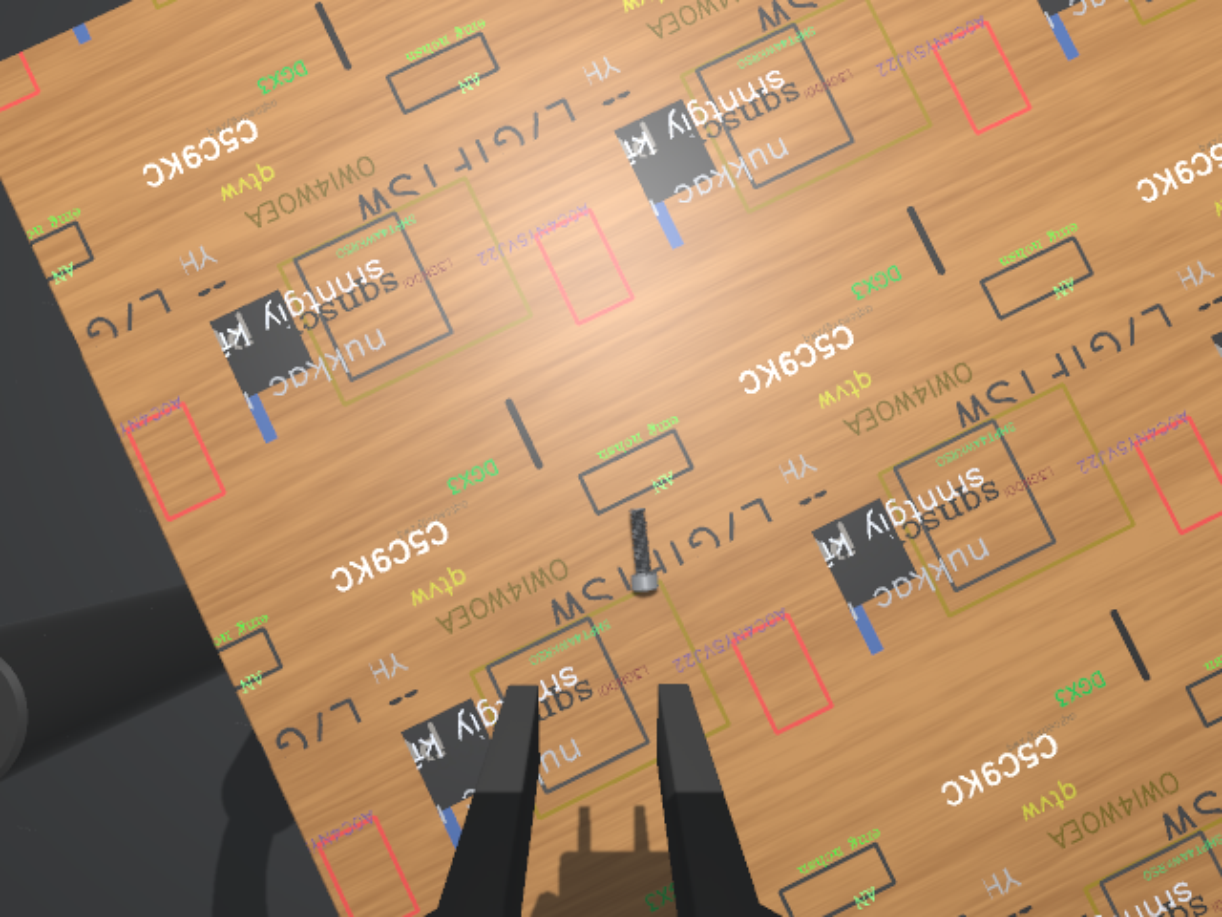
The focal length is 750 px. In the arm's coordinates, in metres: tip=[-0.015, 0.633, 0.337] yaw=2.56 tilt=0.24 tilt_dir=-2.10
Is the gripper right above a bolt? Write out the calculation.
Bolt: pixel (642, 554)
Where the gripper would land: (604, 557)
Error right in the picture ~ 0.022 m
Error up in the picture ~ 0.003 m
Picture right, in the arm's axes = (cos(yaw), sin(yaw)) = (cos(2.56), sin(2.56)) = (-0.836, 0.549)
Picture up, in the arm's axes = (-sin(yaw), cos(yaw)) = (-0.549, -0.836)
Move = error right * picture right + error up * picture up = 0.022 * (-0.836, 0.549) + 0.003 * (-0.549, -0.836) = (-0.020, 0.010) m
Target = tip + move = (-0.015, 0.633) + (-0.020, 0.010) = (-0.035, 0.643) m
Length of the move = sqrt((-0.020)**2 + 0.010**2) = 0.022 m
Lined up (within 0.02 m)? 0.022 >= 0.02, so no
